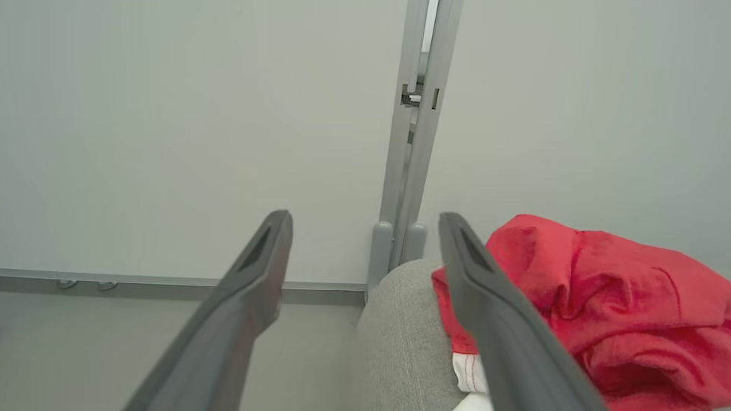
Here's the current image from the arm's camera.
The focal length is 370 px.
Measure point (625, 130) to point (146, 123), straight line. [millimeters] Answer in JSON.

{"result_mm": 816}

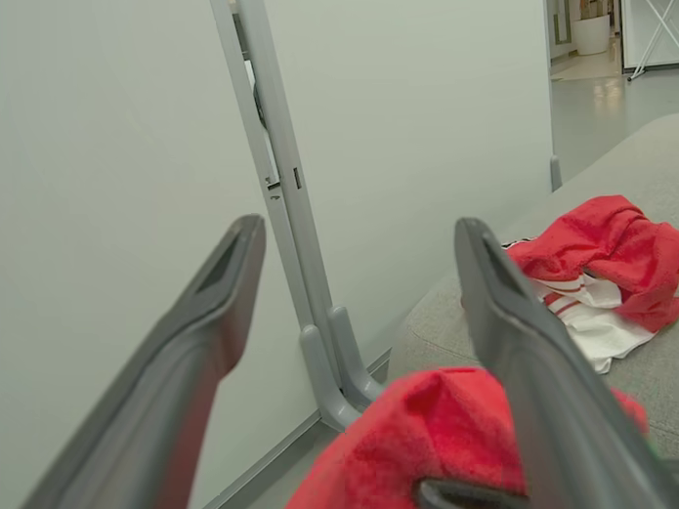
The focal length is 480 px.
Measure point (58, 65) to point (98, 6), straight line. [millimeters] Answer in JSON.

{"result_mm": 82}

